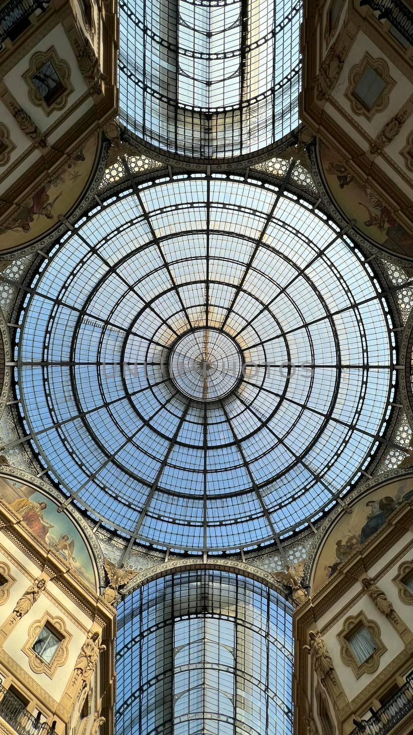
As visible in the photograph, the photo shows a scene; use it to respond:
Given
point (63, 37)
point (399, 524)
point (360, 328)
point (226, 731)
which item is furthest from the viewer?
point (226, 731)

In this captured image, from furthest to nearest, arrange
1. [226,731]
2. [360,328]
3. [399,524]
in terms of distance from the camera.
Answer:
1. [226,731]
2. [360,328]
3. [399,524]

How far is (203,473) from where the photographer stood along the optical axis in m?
32.2

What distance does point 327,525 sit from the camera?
27609 millimetres

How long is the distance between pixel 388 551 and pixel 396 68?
1651cm

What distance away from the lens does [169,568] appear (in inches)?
1104

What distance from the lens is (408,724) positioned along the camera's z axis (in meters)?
16.2

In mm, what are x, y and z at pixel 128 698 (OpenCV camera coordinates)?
(-3890, 16536, 30141)

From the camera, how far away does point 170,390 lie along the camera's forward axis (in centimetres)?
3188

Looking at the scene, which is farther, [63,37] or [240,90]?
[240,90]

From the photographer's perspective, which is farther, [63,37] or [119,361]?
[119,361]

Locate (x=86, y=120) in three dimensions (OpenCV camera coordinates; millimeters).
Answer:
(-4001, -8224, 20094)

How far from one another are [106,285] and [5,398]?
7.05 m

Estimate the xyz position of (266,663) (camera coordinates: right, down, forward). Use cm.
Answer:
(297, 1455, 2966)

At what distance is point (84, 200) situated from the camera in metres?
23.9

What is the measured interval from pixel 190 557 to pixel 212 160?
60.2 ft

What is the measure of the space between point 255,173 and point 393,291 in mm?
7672

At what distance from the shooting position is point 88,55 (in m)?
18.4

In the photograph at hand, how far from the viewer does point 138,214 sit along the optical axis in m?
27.2

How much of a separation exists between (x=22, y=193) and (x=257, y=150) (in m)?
9.85

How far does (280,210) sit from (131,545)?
17.0 metres

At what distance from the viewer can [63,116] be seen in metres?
19.3

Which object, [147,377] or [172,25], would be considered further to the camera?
[147,377]
